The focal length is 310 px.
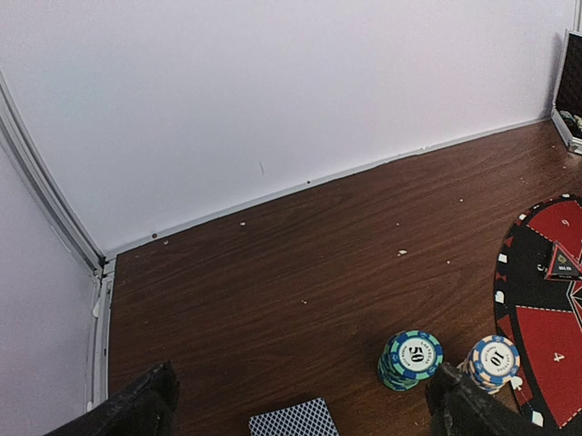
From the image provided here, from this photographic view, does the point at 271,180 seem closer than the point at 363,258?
No

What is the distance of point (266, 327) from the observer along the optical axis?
0.293 meters

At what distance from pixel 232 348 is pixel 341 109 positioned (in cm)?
35.7

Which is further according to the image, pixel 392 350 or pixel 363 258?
pixel 363 258

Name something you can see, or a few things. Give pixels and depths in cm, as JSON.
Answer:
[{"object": "table", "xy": [299, 263], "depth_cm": 35.0}]

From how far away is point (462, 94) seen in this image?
0.483 metres

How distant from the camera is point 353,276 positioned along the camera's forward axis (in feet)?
1.070

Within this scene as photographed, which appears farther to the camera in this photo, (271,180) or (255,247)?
(271,180)

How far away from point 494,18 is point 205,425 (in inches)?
28.94

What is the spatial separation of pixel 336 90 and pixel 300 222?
0.651 feet

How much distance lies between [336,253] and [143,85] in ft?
1.041

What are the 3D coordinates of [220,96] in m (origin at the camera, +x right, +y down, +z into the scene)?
(-0.103, -0.170, 0.367)

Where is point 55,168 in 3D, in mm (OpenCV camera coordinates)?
(-343, -82, 333)

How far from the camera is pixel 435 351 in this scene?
200mm

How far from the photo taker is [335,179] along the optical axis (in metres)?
0.468

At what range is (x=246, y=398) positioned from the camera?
0.239 meters

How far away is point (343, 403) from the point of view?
22.6 centimetres

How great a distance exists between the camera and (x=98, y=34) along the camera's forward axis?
26.0cm
